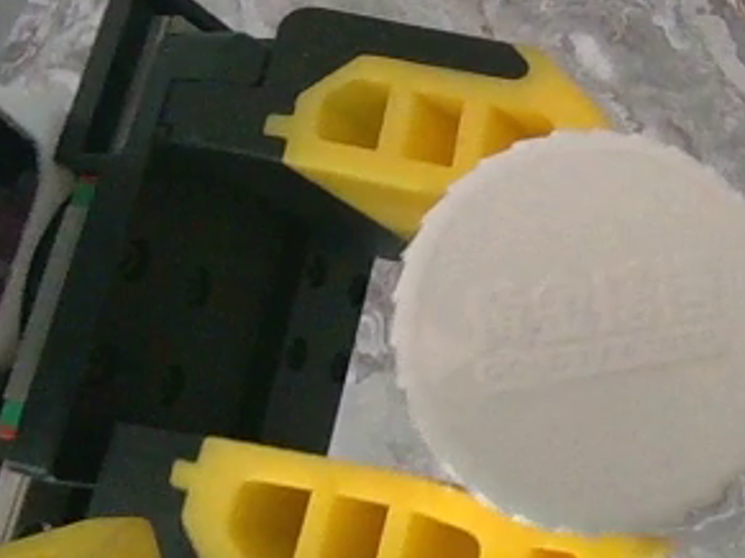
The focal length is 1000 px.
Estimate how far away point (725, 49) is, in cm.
46.9
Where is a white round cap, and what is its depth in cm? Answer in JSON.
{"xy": [597, 326], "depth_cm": 9.9}
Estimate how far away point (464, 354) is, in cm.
9.8
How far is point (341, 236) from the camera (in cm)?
19.4
